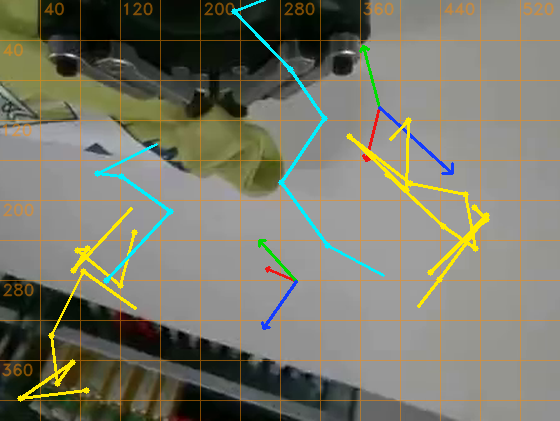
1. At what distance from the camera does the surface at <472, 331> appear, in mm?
380 mm
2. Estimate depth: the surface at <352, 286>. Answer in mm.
369 mm
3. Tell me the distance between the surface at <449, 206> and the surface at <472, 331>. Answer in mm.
174 mm
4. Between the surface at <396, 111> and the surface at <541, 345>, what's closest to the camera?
The surface at <396, 111>
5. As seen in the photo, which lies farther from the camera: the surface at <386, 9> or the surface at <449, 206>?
The surface at <449, 206>
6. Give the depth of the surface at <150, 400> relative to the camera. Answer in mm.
1160 mm
